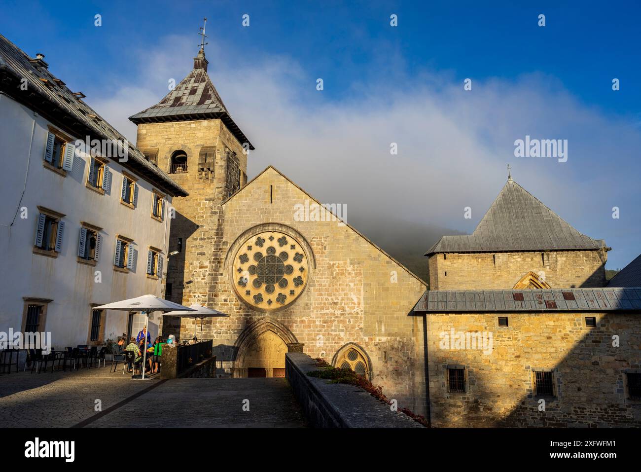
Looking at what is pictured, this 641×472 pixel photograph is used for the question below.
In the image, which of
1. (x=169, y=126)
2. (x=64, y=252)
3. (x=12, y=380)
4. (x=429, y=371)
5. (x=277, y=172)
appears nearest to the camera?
(x=12, y=380)

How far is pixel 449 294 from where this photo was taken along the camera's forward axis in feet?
67.3

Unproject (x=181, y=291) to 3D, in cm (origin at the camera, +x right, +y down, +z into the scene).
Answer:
(-753, 301, 2347)

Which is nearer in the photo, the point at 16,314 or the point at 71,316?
the point at 16,314

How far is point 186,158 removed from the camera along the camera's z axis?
27469 millimetres

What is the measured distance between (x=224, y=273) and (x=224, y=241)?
1.70m

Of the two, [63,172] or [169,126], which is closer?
[63,172]

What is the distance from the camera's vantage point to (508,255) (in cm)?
2538

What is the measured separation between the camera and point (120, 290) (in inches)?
773

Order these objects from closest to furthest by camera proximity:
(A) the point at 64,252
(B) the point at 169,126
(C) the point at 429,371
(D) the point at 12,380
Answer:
(D) the point at 12,380, (A) the point at 64,252, (C) the point at 429,371, (B) the point at 169,126

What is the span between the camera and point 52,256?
15609 millimetres

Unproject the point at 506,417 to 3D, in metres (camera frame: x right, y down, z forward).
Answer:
(7.85, 7.67, 18.34)

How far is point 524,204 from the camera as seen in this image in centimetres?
2811

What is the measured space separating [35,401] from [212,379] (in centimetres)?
571

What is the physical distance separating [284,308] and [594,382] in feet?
45.1

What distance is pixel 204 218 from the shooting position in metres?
24.3

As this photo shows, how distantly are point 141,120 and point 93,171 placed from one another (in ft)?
35.6

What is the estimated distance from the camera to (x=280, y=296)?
21734 mm

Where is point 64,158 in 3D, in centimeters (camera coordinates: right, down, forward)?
(-969, -293, 1644)

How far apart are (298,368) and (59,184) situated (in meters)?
12.2

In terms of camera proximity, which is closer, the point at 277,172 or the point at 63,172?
the point at 63,172

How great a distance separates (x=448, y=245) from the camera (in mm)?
26078

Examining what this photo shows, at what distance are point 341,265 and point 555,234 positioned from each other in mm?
13686
